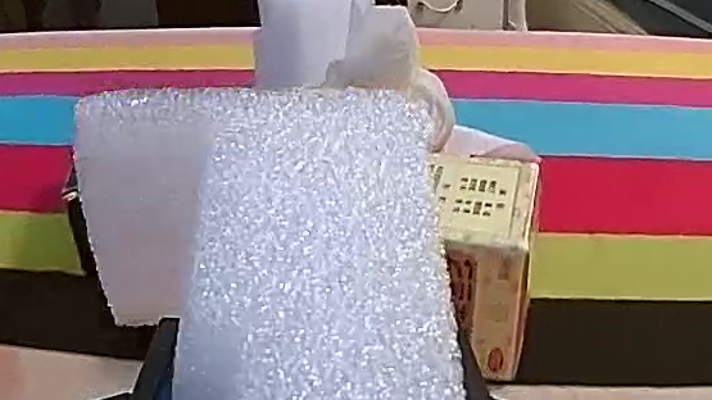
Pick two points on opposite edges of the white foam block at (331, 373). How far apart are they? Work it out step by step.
Actual span: about 3.4 cm
Edge pixels: (175, 386), (459, 364)
Span in the image = sqrt((459 - 175)^2 + (386 - 364)^2) = 285 px
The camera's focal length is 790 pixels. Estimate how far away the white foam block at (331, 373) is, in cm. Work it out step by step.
Distance = focal length * actual span / span in the image = 790 * 3.4 / 285 = 9.4 cm
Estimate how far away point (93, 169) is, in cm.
14.2
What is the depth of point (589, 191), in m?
0.33
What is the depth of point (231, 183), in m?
0.12
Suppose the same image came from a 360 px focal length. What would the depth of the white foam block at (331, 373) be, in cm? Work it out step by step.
Distance = focal length * actual span / span in the image = 360 * 3.4 / 285 = 4.3 cm
